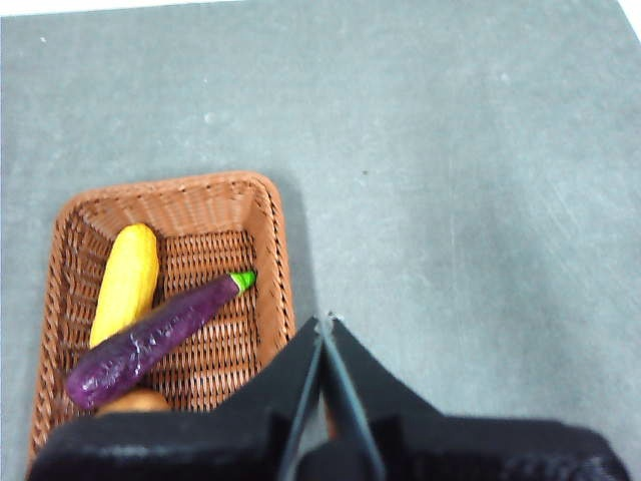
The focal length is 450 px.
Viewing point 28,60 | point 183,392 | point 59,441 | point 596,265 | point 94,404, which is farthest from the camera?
point 28,60

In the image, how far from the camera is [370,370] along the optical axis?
9.5cm

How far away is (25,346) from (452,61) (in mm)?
547

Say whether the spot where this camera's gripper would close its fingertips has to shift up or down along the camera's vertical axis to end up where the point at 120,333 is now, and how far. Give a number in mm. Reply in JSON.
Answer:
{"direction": "down", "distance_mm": 42}

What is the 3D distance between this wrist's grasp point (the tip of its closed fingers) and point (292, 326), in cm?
23.2

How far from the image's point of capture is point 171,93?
0.527 m

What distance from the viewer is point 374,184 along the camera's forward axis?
0.481 m

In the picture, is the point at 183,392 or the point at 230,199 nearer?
the point at 183,392

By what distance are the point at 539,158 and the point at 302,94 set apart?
27.6 cm

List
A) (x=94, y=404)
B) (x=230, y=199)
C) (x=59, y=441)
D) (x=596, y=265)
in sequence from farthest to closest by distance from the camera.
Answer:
(x=596, y=265), (x=230, y=199), (x=94, y=404), (x=59, y=441)

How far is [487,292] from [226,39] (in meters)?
0.430

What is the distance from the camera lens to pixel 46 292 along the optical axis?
35.9 cm

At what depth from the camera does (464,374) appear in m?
0.403

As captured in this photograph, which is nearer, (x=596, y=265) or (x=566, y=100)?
(x=596, y=265)

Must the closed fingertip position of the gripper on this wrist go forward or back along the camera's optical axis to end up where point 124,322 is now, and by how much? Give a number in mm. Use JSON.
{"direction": "forward", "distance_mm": 226}

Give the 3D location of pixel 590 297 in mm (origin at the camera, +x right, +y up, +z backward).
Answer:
(251, -56, -435)

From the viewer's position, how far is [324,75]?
544 mm

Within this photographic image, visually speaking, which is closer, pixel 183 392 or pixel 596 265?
pixel 183 392

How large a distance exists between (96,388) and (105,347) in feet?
0.091

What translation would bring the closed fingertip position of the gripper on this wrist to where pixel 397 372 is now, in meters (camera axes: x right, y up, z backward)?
(0.061, -0.093, -0.268)

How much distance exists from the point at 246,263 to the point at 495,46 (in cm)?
41.4

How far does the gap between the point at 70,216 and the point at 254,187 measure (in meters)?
0.158

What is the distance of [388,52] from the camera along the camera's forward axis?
562mm

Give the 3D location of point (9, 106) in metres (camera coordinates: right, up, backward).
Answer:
(-0.362, 0.151, -0.513)

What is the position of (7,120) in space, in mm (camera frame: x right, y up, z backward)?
(-358, 132, -505)

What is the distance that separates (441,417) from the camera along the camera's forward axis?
2.29 inches

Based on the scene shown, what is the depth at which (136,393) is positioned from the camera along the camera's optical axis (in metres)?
0.332
